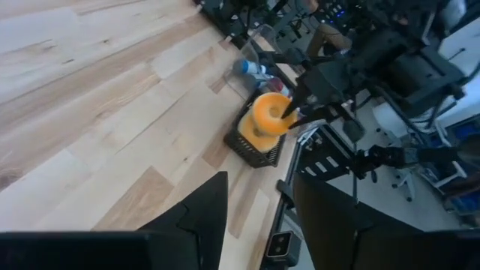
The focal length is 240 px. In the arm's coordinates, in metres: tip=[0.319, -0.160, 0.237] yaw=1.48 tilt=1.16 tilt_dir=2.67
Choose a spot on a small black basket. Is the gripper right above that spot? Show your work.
Small black basket: pixel (259, 160)
Where the gripper would land: (101, 265)
Gap right in the picture ≈ 0.198 m
Gap up in the picture ≈ 0.196 m
Picture right, in the arm's axes = (cos(yaw), sin(yaw)) = (cos(1.48), sin(1.48)) = (0.091, 0.996)
Picture up, in the arm's axes = (-sin(yaw), cos(yaw)) = (-0.996, 0.091)
Move = gap right × picture right + gap up × picture up = 0.198 × (0.091, 0.996) + 0.196 × (-0.996, 0.091) = (-0.177, 0.215) m
Goal = tip + move = (0.319, -0.160) + (-0.177, 0.215) = (0.142, 0.055) m
Distance to move = √((-0.177)² + 0.215²) = 0.278 m
Lined up (within 0.02 m)? 0.278 ≥ 0.02, so no
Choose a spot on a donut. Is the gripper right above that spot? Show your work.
Donut: pixel (271, 104)
Where the gripper would land: (101, 265)
Gap right in the picture ≈ 0.167 m
Gap up in the picture ≈ 0.267 m
Picture right, in the arm's axes = (cos(yaw), sin(yaw)) = (cos(1.48), sin(1.48)) = (0.091, 0.996)
Picture up, in the arm's axes = (-sin(yaw), cos(yaw)) = (-0.996, 0.091)
Move = gap right × picture right + gap up × picture up = 0.167 × (0.091, 0.996) + 0.267 × (-0.996, 0.091) = (-0.251, 0.191) m
Goal = tip + move = (0.319, -0.160) + (-0.251, 0.191) = (0.068, 0.031) m
Distance to move = √((-0.251)² + 0.191²) = 0.315 m
Lined up (within 0.02 m)? 0.315 ≥ 0.02, so no
